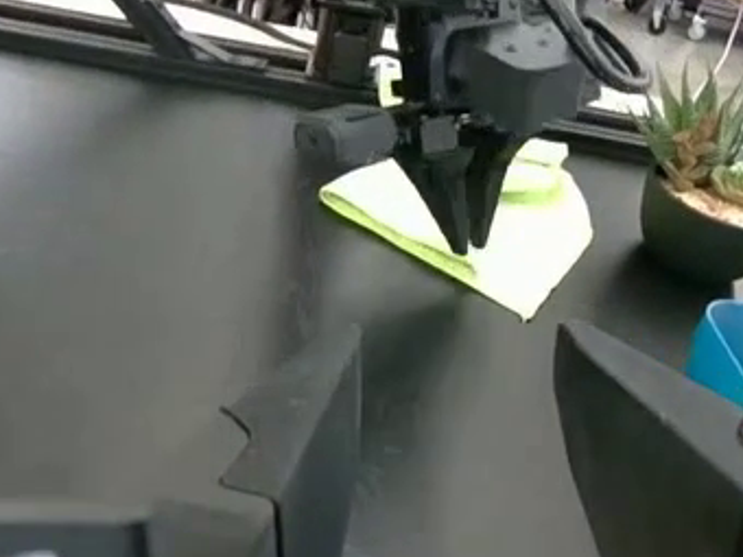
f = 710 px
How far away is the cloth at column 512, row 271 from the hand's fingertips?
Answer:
0.35 metres
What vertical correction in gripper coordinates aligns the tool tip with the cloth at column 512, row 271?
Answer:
down by 0.13 metres
